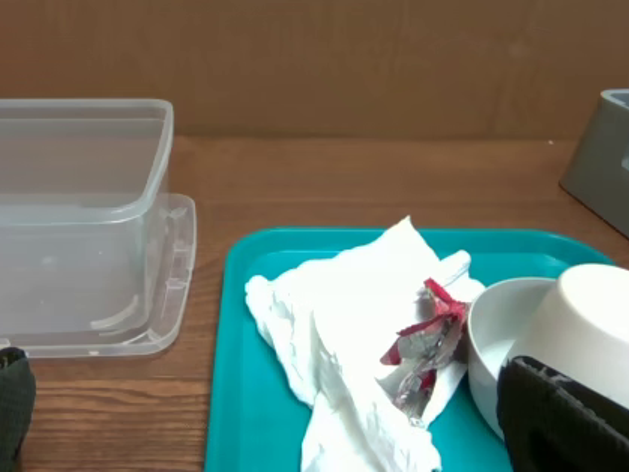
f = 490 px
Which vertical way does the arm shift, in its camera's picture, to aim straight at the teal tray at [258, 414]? down
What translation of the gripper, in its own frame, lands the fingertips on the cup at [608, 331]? 15.1 centimeters right / 7.4 centimeters down / 9.8 centimeters forward
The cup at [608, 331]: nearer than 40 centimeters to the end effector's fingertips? yep
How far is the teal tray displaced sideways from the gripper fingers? 0.6 centimeters left
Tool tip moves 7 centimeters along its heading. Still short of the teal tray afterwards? yep
